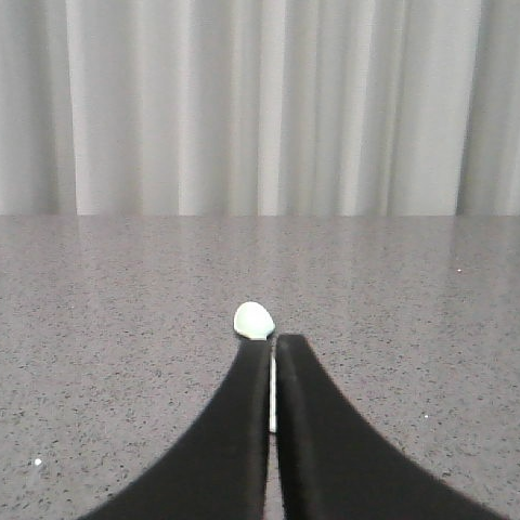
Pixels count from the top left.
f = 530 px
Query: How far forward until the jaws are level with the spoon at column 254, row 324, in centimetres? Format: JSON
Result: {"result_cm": 26.3}
